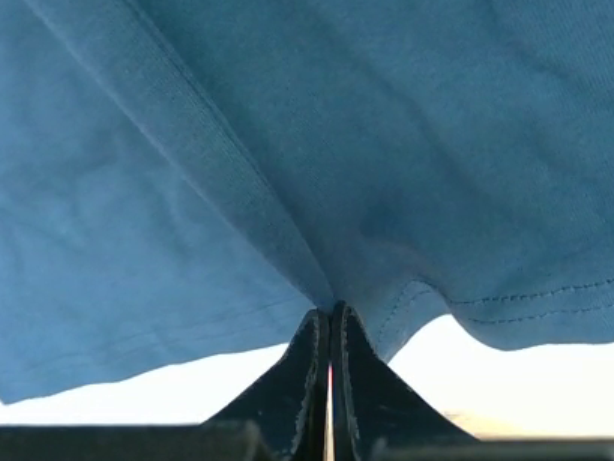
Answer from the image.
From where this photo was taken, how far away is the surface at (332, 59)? Approximately 5.6 inches.
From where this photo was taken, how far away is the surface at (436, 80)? Approximately 5.4 inches.
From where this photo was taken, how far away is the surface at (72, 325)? Approximately 9.6 inches.
